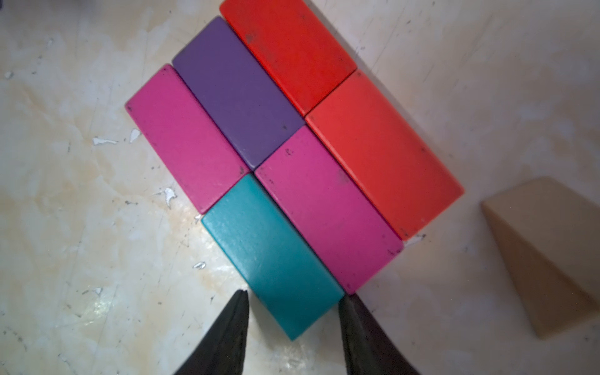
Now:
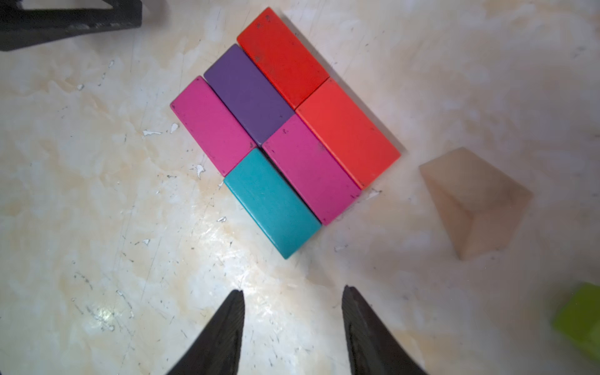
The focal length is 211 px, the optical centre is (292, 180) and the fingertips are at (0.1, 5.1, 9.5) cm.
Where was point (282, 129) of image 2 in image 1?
[284, 148]
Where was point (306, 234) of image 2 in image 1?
[322, 305]
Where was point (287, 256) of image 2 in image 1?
[294, 336]
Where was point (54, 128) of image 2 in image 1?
out of view
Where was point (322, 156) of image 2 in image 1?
[344, 190]
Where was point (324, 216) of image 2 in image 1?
[348, 280]
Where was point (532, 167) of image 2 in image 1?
out of view
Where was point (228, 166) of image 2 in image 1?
[208, 199]
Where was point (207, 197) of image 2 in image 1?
[180, 234]
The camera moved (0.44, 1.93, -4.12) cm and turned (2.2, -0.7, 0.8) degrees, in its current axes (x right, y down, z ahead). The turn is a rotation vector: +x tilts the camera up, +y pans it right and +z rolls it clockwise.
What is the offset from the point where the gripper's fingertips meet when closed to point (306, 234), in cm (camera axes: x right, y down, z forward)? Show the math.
In image 1: (322, 305)
Lens distortion: small
With the camera's turn undone = (322, 305) rotated by (-2.2, 0.7, -0.8) degrees = (327, 316)
Disparity in y = 316 - 234 = 82 px
Pixels from centre = 316 - 180 = 136 px
Depth = (focal length × move down - pixels from centre × move ahead) / disparity = (211 × 1.93 - 136 × (-4.12)) / 82 = (407.23 - (-560.32)) / 82 = 967.55 / 82 = 11.8 cm
Right of the camera ≈ 0.8 cm
Down from the camera ≈ 2.8 cm
From the fingertips = (right, down, depth) - fingertips = (0.8, 2.8, 11.8) - (0.1, 5.1, 9.5) = (0.7, -2.3, 2.3) cm
Between the fingers? no
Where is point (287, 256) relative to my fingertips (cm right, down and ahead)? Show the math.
In image 1: (294, 336)
Lens distortion: small
With the camera's turn undone = (294, 336) rotated by (-2.2, 0.7, -0.8) degrees = (299, 349)
Disparity in y = 349 - 256 = 93 px
Pixels from centre = 349 - 180 = 169 px
Depth = (focal length × move down - pixels from centre × move ahead) / disparity = (211 × 1.93 - 169 × (-4.12)) / 93 = (407.23 - (-696.28)) / 93 = 1103.51 / 93 = 11.9 cm
Right of the camera ≈ -0.3 cm
Down from the camera ≈ 4.0 cm
From the fingertips = (right, down, depth) - fingertips = (-0.3, 4.0, 11.9) - (0.1, 5.1, 9.5) = (-0.4, -1.1, 2.4) cm
Between the fingers? no
